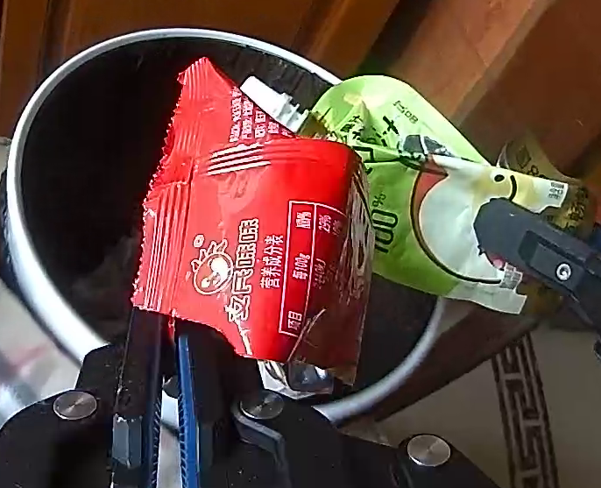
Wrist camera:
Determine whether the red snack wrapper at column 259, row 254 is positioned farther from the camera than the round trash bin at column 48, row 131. no
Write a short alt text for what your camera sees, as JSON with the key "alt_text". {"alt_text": "A gripper holds a red wrapper above a round dark bin, with a green and white pouch beside it."}
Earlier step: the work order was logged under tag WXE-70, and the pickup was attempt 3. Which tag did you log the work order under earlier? The work order was logged under tag WXE-70.
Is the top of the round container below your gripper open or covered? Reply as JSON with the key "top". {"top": "open"}
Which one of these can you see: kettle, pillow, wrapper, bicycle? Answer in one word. Wrapper
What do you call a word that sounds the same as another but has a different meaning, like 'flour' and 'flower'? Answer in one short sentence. It is called a homophone.
